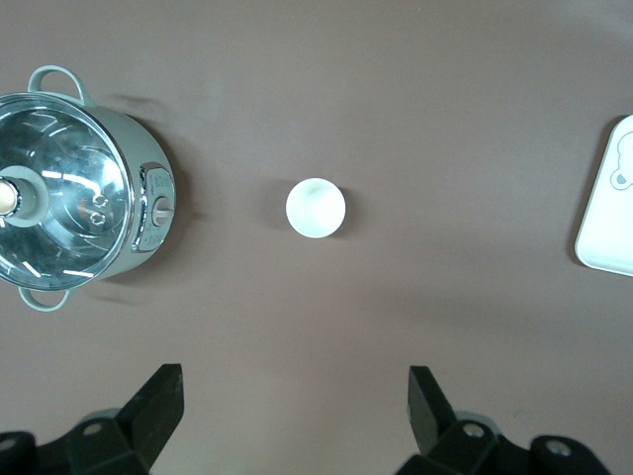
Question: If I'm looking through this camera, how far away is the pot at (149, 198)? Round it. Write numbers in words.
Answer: nineteen inches

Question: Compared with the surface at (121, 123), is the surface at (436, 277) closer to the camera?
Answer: no

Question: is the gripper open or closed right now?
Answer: open, fingers wide apart

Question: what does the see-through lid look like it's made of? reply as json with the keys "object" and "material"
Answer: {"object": "lid", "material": "glass"}

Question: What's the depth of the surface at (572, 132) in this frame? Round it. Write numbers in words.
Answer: twenty-one inches

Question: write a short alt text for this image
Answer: a pale electric pot with a clear lid, a small round white object and a white item with rounded corners sit on a plain grayish surface, with black gripper fingers below.

